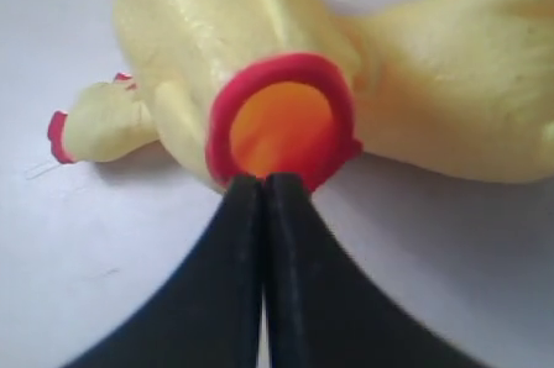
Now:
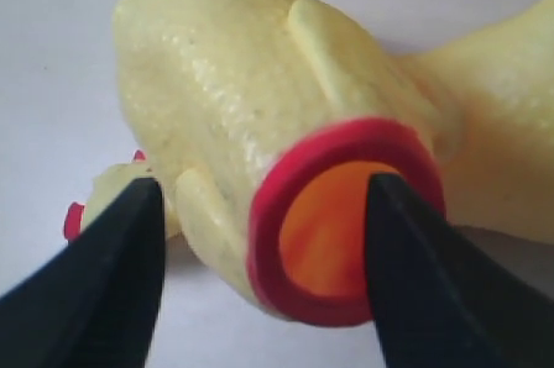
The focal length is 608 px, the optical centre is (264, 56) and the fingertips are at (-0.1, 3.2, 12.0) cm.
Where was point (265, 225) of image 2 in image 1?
[220, 121]
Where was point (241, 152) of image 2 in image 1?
[209, 68]
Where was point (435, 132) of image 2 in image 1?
[356, 73]
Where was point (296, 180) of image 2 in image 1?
[245, 91]
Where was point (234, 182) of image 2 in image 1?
[201, 89]
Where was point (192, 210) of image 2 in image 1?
[166, 112]
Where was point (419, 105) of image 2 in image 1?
[346, 51]
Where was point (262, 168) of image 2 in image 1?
[223, 80]
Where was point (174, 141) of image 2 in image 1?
[157, 59]
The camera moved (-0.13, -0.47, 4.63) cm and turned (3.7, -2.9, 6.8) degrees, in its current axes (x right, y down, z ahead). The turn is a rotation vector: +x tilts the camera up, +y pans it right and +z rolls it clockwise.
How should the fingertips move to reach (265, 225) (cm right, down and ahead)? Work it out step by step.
Same point in image 1: (220, 121)
Lens distortion: small
With the camera's turn undone = (220, 121) rotated by (-3.7, 2.9, -6.8) degrees = (261, 164)
Parallax in y = 164 − 225 = -61 px
Pixels from centre = 164 − 56 = 108 px
Depth = (focal length × move down − pixels from centre × move ahead) ÷ parallax = (608 × (-0.47) − 108 × 4.63) ÷ (-61) = (-285.76 − 500.04) ÷ (-61) = -785.8 ÷ (-61) = 12.9 cm
Right of the camera = (x − centre x) × depth ÷ focal length = (265 − 264) × 12.9 ÷ 608 = 0.0 cm
Down from the camera = (y − centre y) × depth ÷ focal length = (225 − 56) × 12.9 ÷ 608 = 3.6 cm
From the fingertips = (right, down, depth) − fingertips = (0.0, 3.6, 12.9) − (-0.1, 3.2, 12.0) = (0.1, 0.4, 0.9) cm
Between the fingers? maybe
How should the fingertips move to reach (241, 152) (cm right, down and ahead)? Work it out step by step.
Same point in image 1: (209, 68)
Lens distortion: small
With the camera's turn undone = (209, 68) rotated by (-3.7, 2.9, -6.8) degrees = (244, 112)
Parallax in y = 112 − 152 = -40 px
Pixels from centre = 112 − 56 = 56 px
Depth = (focal length × move down − pixels from centre × move ahead) ÷ parallax = (608 × (-0.47) − 56 × 4.63) ÷ (-40) = (-285.76 − 259.28) ÷ (-40) = -545.04 ÷ (-40) = 13.6 cm
Right of the camera = (x − centre x) × depth ÷ focal length = (241 − 264) × 13.6 ÷ 608 = -0.5 cm
Down from the camera = (y − centre y) × depth ÷ focal length = (152 − 56) × 13.6 ÷ 608 = 2.1 cm
From the fingertips = (right, down, depth) − fingertips = (-0.5, 2.1, 13.6) − (-0.1, 3.2, 12.0) = (-0.4, -1.1, 1.6) cm
Between the fingers? no
